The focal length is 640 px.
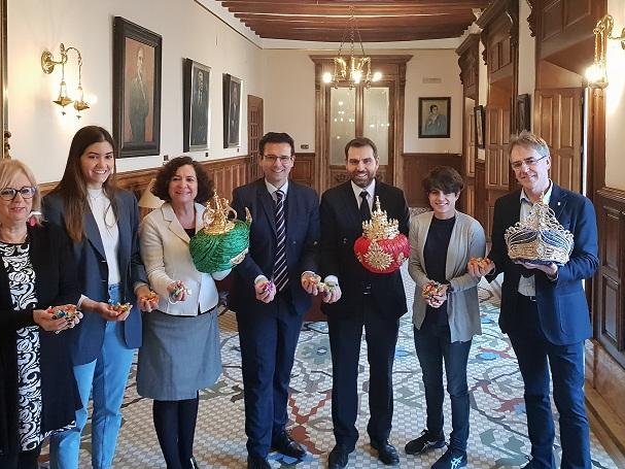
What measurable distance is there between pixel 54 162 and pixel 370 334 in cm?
338

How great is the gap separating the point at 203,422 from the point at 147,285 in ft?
5.00

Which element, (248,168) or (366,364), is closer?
(366,364)

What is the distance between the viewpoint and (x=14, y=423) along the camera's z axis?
237 cm

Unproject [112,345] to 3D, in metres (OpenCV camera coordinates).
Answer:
(-0.94, 0.53, 2.99)

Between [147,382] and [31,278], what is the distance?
0.84 m

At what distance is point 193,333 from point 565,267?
1.75 meters

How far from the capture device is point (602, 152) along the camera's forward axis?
15.5 ft

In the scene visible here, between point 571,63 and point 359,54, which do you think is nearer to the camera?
point 571,63

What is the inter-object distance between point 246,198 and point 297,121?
12570 mm

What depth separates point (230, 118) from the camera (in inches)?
456

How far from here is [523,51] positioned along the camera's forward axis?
25.7 feet

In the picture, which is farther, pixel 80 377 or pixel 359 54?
pixel 359 54

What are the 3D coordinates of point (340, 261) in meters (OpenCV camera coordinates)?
(0.15, 0.14, 3.35)

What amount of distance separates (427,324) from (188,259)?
1305 millimetres

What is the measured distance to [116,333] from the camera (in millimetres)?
2968

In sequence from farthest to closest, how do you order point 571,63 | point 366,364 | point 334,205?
point 571,63, point 366,364, point 334,205

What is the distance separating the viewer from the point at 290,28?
13439 mm

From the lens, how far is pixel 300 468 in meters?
3.45

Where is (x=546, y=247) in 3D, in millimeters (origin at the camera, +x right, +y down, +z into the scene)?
(1009, 58, 2763)

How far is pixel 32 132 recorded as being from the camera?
4.94m

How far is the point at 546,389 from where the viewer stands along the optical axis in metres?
3.18

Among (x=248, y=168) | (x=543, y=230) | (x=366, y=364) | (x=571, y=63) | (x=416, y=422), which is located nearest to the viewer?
(x=543, y=230)
